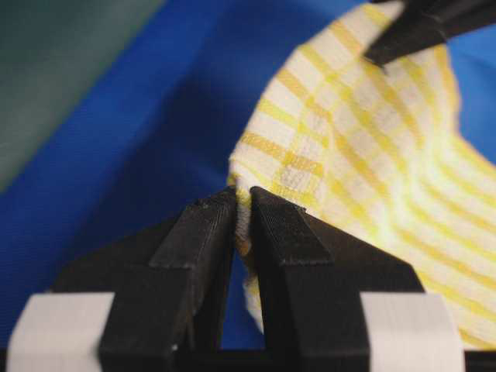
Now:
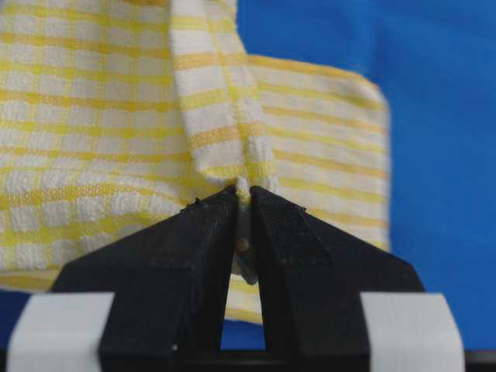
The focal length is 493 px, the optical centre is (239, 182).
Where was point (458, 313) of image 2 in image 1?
out of view
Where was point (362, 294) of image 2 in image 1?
on the gripper
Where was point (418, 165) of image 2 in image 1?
out of view
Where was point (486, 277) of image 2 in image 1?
out of view
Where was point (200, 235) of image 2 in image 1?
on the gripper
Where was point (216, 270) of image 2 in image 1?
on the gripper
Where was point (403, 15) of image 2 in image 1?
out of view
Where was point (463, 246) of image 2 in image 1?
out of view
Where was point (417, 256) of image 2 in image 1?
out of view
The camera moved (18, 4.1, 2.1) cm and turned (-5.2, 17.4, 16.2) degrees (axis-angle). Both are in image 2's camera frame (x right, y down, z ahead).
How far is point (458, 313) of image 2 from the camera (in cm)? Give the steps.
Match in image 1: out of view, so can't triangulate
Estimated depth ≈ 23.8 cm
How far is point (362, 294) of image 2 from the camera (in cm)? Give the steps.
Match in image 1: it moves with the camera, so can't triangulate
Estimated depth ≈ 7.7 cm
